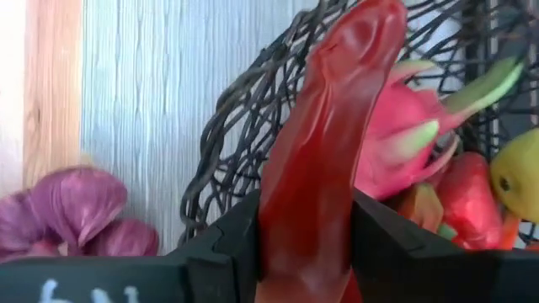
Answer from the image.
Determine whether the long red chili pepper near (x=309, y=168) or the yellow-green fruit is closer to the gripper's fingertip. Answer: long red chili pepper
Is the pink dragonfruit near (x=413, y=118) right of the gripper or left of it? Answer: right
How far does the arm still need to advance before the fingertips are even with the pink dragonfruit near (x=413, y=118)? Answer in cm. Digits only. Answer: 8.7
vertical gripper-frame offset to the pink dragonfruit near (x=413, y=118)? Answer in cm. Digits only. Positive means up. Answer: +1.2
